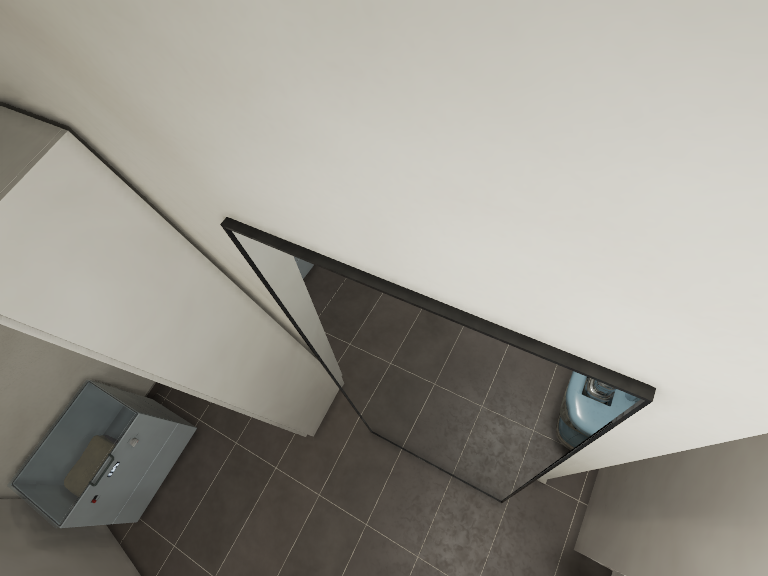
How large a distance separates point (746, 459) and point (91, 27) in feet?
4.817

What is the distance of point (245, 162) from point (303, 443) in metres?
2.227

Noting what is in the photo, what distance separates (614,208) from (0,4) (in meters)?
0.744

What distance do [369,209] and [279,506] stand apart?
233.9 cm

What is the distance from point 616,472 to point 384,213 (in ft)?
6.409

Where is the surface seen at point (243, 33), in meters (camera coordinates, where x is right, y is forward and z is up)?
(-0.120, 0.370, 0.218)

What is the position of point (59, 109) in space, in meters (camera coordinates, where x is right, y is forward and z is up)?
(-0.582, 0.774, 0.320)

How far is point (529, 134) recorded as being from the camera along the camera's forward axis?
0.317m

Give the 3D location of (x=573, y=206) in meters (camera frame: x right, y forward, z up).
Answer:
(0.158, 0.360, 0.068)

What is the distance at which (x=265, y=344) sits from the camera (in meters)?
1.702

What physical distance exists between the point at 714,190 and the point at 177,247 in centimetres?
115.3

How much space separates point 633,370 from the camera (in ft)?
1.890

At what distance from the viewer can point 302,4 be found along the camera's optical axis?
1.027ft

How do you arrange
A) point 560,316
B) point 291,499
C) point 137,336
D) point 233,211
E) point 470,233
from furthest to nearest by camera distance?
point 291,499
point 137,336
point 233,211
point 560,316
point 470,233

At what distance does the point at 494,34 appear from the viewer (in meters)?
0.263

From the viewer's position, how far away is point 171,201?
0.951 metres

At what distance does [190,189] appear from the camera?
31.99 inches

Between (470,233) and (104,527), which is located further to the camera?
(104,527)

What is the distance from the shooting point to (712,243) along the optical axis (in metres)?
0.323

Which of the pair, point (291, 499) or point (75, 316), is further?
point (291, 499)

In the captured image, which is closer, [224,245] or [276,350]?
[224,245]

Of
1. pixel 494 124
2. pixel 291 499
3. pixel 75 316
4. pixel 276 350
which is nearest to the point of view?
pixel 494 124

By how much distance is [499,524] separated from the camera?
2182 mm
